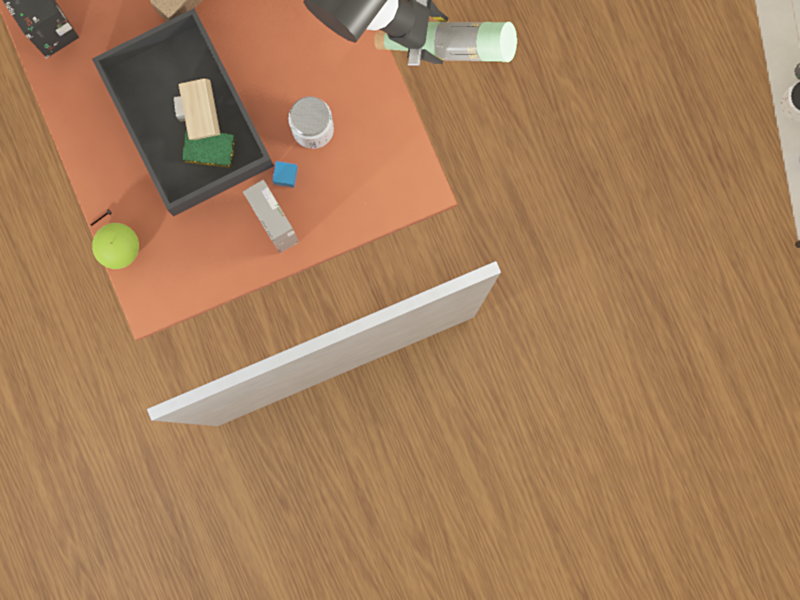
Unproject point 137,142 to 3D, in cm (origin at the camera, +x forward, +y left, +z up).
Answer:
(272.0, 45.6, 27.4)

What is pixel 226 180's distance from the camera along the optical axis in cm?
271.4

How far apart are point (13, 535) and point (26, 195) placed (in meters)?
0.782

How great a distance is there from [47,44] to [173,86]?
0.230 metres

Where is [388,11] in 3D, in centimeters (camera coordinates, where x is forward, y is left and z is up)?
(226.1, 1.7, 41.7)

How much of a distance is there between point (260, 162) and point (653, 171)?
48.97 inches

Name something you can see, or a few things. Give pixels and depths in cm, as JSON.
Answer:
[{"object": "bottle", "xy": [463, 41], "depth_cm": 243.8}, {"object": "jar", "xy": [311, 122], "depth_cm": 268.4}]

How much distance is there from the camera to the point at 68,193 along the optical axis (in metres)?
3.635

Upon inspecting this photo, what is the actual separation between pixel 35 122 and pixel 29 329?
0.484 meters

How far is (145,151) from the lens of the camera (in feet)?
9.080

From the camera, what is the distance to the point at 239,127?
2.795 m

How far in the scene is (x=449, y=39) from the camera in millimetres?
2449

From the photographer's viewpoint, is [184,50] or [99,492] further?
[99,492]

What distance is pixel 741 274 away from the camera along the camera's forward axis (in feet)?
11.871

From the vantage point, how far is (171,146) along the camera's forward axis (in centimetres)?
279.2

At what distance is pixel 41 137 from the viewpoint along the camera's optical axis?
11.965 ft

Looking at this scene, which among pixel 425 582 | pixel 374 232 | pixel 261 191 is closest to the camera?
pixel 261 191

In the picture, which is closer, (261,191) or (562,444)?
(261,191)
